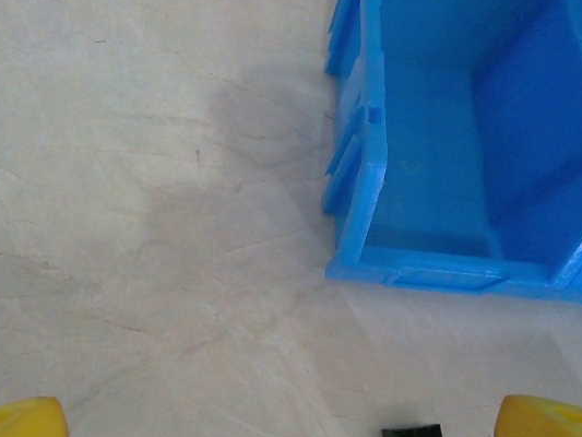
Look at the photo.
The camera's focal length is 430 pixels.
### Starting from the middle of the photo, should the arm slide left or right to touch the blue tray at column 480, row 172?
Right

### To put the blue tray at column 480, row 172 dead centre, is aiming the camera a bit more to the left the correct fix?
No

